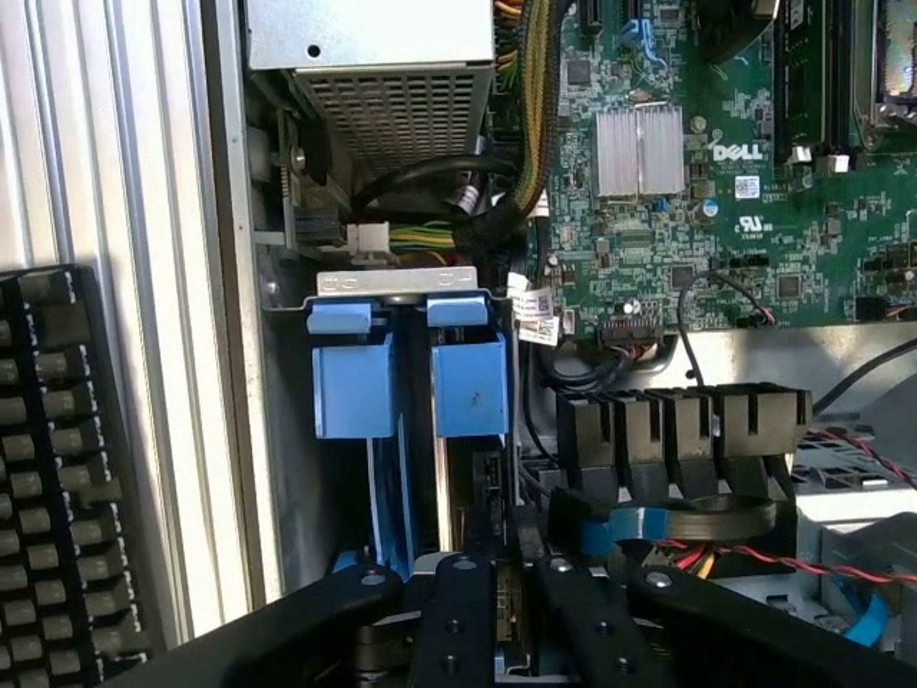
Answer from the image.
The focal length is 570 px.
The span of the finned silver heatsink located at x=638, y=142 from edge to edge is 45 millimetres.
